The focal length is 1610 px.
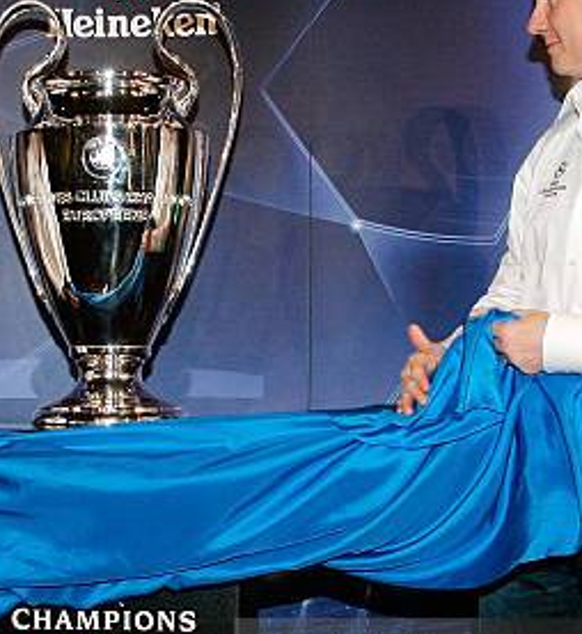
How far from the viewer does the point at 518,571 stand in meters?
2.40

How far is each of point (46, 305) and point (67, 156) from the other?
426mm

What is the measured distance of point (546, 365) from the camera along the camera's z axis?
217cm

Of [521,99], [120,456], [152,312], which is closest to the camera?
[120,456]

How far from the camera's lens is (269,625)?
3214mm

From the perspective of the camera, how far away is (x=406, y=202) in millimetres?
3126

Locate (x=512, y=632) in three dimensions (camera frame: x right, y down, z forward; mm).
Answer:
(330, 471, 2408)

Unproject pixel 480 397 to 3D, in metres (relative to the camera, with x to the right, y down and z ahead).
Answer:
(0.25, 0.11, 2.20)

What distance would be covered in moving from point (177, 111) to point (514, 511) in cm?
85

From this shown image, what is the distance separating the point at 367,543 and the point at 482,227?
1031 mm

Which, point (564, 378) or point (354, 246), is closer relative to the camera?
point (564, 378)

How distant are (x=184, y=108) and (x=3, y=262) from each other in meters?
0.78

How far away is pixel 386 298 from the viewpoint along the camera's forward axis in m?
3.14

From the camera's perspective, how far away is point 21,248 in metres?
2.66

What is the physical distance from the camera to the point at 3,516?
2.18m

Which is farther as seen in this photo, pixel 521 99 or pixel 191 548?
pixel 521 99

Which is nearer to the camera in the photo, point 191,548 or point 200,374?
point 191,548

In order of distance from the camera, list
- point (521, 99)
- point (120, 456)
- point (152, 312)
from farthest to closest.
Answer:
1. point (521, 99)
2. point (152, 312)
3. point (120, 456)

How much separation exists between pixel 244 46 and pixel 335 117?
9.0 inches

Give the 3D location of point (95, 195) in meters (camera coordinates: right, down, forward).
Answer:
(-0.30, -0.18, 2.44)

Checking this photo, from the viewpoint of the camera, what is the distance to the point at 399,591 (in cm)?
313

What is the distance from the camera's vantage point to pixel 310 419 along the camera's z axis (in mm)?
2182

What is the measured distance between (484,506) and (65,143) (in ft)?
2.72
